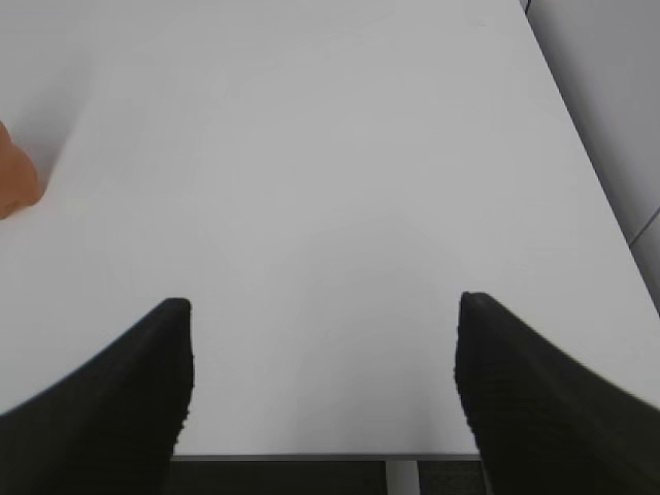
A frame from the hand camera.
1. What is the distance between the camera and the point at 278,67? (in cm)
It's roughly 56.7 centimeters from the lens.
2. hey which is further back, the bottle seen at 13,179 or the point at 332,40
The point at 332,40 is farther.
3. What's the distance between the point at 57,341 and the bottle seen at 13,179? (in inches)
It comes to 5.8 inches.
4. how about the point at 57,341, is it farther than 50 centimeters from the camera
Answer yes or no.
No.
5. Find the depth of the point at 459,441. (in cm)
Close to 34.1 centimeters.
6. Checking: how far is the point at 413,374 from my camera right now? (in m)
The depth is 0.366 meters.
